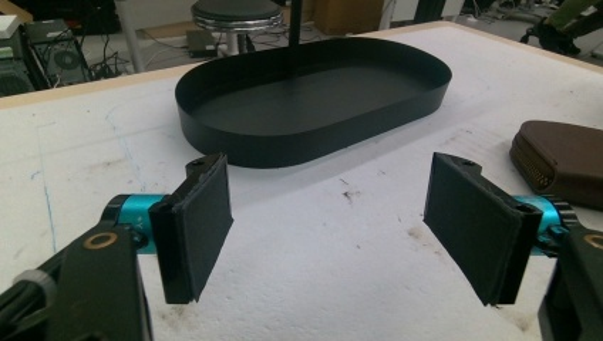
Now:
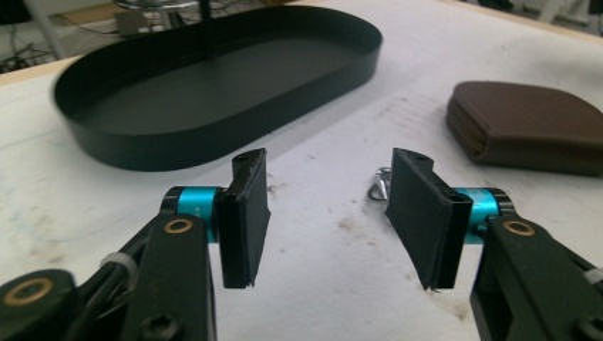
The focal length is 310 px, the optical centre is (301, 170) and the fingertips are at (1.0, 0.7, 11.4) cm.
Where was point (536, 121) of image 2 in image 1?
out of view
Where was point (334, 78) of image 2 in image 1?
[404, 106]
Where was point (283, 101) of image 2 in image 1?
[361, 121]
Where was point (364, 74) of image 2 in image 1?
[432, 105]
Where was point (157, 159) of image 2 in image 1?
[251, 157]
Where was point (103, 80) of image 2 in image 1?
[204, 88]
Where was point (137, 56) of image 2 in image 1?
[231, 70]
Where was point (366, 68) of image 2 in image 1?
[433, 100]
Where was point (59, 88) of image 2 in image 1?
[176, 91]
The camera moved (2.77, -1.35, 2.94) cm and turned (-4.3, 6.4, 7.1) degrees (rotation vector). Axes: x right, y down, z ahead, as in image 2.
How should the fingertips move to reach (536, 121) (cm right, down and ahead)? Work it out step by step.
In image 1: out of view, so can't triangulate
Depth: about 21.2 cm
Right of the camera: about 16.3 cm
Down from the camera: about -3.4 cm
Offset = (right, down, depth) - fingertips = (16.3, -3.4, 21.2) - (1.0, 0.7, 11.4) = (15.3, -4.1, 9.8) cm
Between the fingers? no
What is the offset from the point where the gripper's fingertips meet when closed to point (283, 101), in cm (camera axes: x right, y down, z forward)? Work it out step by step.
In image 1: (361, 121)
Lens distortion: small
With the camera's turn undone = (361, 121) rotated by (4.3, -6.4, -7.1) degrees = (318, 93)
Shift in x = 318 - 283 = 35 px
Pixels from centre = 318 - 301 = 17 px
Depth = (focal length * move right - pixels from centre * move ahead) / shift = (310 * 2.77 - 17 * 2.94) / 35 = (858.7 - 49.98) / 35 = 808.72 / 35 = 23.1 cm
Right of the camera = (x - centre x) * depth / focal length = (283 - 301) * 23.1 / 310 = -1.3 cm
Down from the camera = (y - centre y) * depth / focal length = (101 - 170) * 23.1 / 310 = -5.1 cm
Offset = (right, down, depth) - fingertips = (-1.3, -5.1, 23.1) - (1.0, 0.7, 11.4) = (-2.3, -5.8, 11.7) cm
Between the fingers? no
